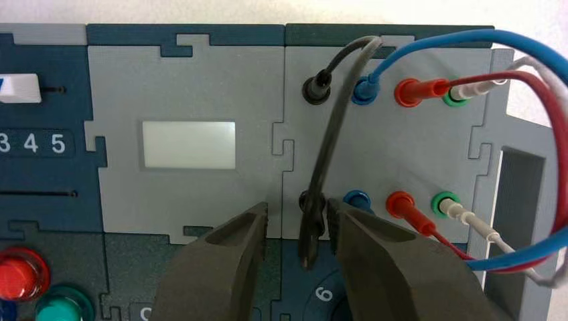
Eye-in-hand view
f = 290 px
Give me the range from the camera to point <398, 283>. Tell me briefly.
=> Point <398, 283> lies at roughly 7.5 centimetres from the camera.
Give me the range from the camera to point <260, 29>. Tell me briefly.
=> Point <260, 29> lies at roughly 13.8 centimetres from the camera.
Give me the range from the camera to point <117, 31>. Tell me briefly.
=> Point <117, 31> lies at roughly 14.1 centimetres from the camera.
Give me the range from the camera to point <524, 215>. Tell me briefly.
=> Point <524, 215> lies at roughly 15.4 centimetres from the camera.
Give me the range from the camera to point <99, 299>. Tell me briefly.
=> Point <99, 299> lies at roughly 16.6 centimetres from the camera.
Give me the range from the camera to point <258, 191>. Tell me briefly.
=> Point <258, 191> lies at roughly 15.1 centimetres from the camera.
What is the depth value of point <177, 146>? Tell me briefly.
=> From the lens, point <177, 146> is about 15.0 centimetres away.
